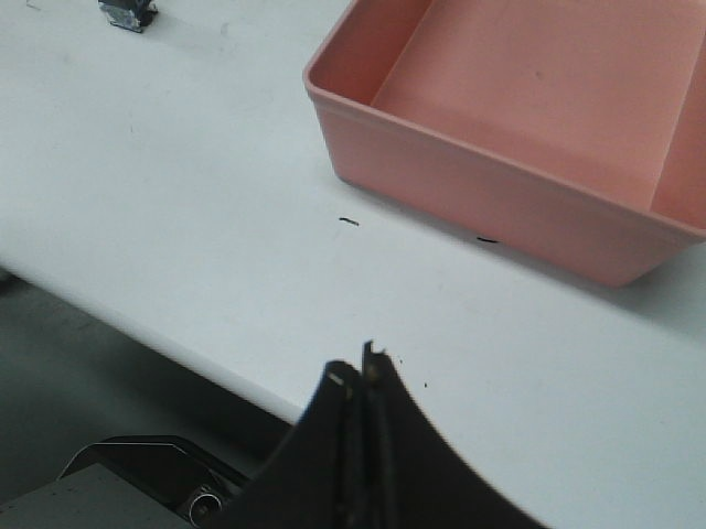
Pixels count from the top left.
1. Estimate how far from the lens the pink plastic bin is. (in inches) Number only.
16.2
